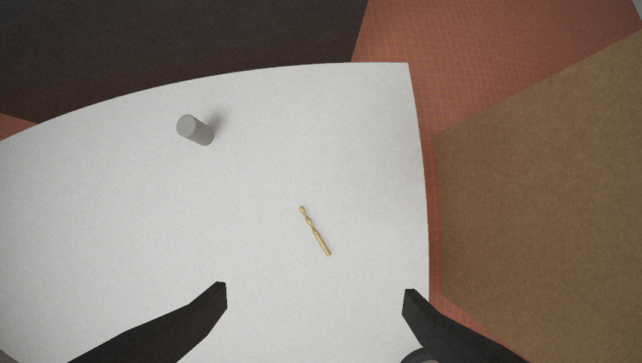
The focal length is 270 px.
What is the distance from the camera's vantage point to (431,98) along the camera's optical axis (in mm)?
1052

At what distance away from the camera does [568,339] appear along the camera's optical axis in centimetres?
33.6

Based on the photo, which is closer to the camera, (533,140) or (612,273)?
(612,273)

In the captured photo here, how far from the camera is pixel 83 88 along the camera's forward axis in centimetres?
72.0

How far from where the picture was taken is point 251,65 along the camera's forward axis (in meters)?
0.870

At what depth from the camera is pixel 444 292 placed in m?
0.987

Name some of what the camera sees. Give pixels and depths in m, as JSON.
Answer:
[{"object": "cylinder", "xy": [194, 130], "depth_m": 0.297}]

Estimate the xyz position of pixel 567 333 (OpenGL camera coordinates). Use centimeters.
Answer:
(52.4, -32.3, -34.4)

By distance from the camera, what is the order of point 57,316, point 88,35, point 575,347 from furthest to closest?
point 88,35, point 57,316, point 575,347

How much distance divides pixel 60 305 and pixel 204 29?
754 mm

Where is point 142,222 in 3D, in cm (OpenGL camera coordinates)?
(-27.3, -6.3, -35.3)

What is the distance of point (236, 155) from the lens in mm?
362

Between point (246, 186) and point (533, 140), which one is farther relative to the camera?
point (533, 140)

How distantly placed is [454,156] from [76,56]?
130.1 centimetres

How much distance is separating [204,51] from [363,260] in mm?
751

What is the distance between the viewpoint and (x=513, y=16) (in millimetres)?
1101

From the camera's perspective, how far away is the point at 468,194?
0.811 meters

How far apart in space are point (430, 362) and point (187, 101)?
1.775 feet
